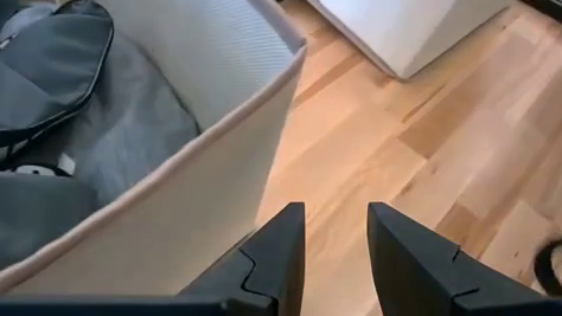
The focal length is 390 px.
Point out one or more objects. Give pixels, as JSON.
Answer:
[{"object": "box wall", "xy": [161, 199]}]

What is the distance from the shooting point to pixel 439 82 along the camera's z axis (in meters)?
0.438

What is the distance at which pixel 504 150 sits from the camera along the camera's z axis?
38.7 cm

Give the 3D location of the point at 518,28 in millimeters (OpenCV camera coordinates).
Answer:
(336, -183, 516)

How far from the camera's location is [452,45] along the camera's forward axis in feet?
1.576

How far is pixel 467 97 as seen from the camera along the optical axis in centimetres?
42.8

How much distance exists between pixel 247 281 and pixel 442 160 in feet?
1.159

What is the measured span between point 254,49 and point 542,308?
0.128 metres

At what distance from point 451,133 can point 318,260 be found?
206 millimetres

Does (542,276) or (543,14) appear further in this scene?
(543,14)

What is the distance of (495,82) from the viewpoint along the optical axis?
44.8 centimetres

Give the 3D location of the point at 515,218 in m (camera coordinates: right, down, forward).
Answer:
(0.217, 0.056, 0.341)

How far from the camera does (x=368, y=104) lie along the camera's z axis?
1.339 feet

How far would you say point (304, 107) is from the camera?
1.305ft

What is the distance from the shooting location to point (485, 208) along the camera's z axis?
0.345m

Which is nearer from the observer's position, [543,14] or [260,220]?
[260,220]

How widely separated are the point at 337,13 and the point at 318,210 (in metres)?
0.246
